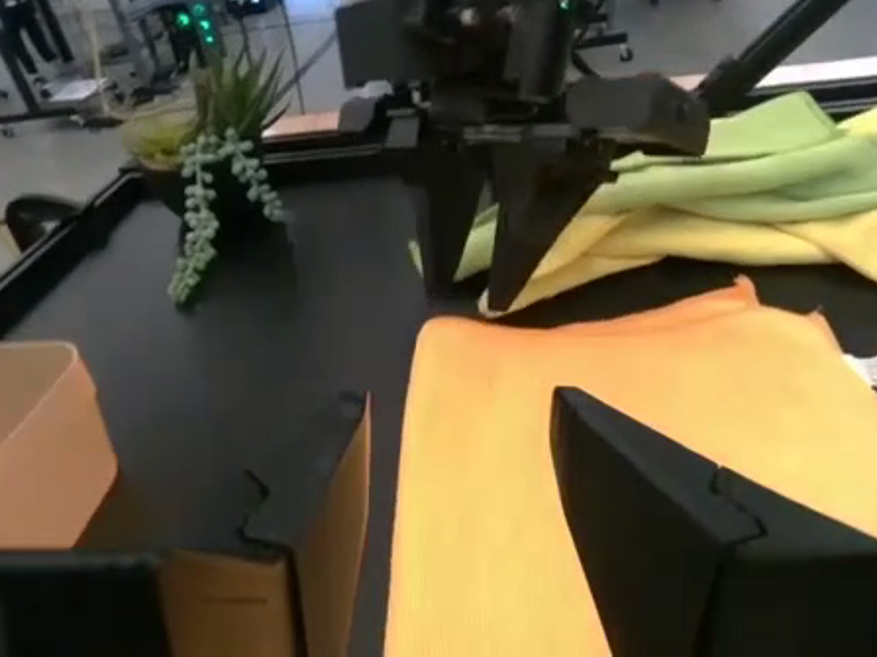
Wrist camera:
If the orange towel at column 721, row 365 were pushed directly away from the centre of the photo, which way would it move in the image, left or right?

Right.

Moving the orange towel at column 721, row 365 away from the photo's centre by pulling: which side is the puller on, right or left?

Right.

